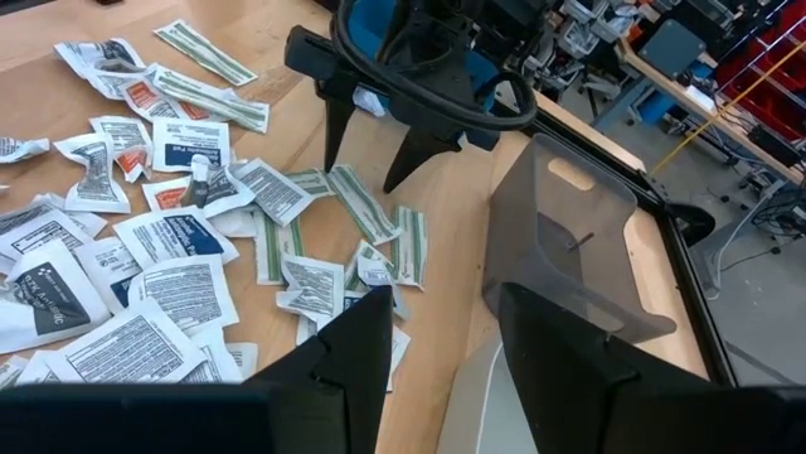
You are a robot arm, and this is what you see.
(1) If this photo were flipped left-to-right, on which side would the grey bin at [556, 233] appear, left or right?
Solution: left
(2) Because of the small packet at [96, 194], which side of the frame is the risky lane, right or left?
Solution: left
(3) If you pull the white printed packet at [169, 233] toward the centre of the photo, on which side of it are you, right or left?
Solution: right
(4) If I poke the grey bin at [556, 233] on its left side, will it slide toward the centre of the photo?
Solution: no
(5) To spot the white printed packet at [169, 233] near the beginning of an edge-to-edge sweep of the photo, should the sweep begin at the left or right edge?
Solution: left
(6) Counting everything to the gripper's right as seen by the camera, is the small packet at [96, 194] one of the things counted?
Solution: no
